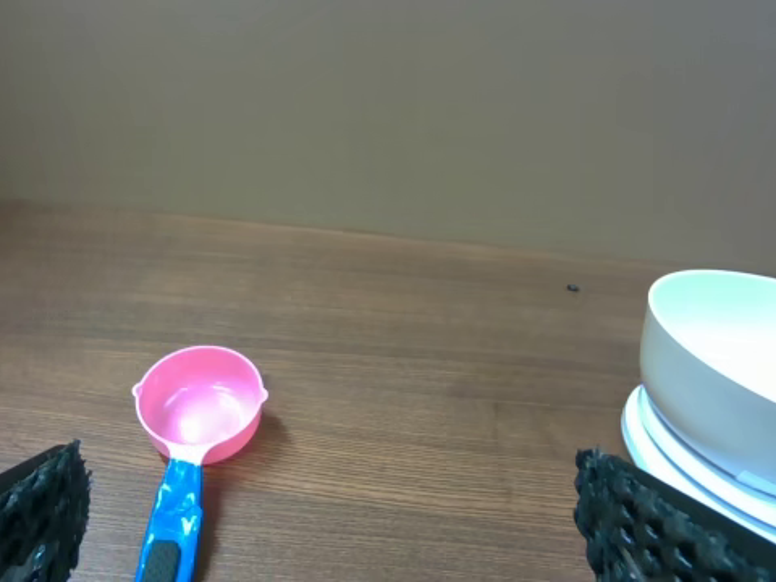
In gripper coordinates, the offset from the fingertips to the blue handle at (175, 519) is 8.1 cm left, 13.7 cm down and 10.7 cm forward.
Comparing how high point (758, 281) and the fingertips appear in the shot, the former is higher.
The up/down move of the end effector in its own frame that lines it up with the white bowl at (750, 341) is 11.6 cm down.
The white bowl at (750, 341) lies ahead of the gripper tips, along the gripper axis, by 23.6 cm.
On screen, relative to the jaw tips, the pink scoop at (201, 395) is higher.
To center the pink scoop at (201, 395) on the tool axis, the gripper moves 8.9 cm left and 13.0 cm down.
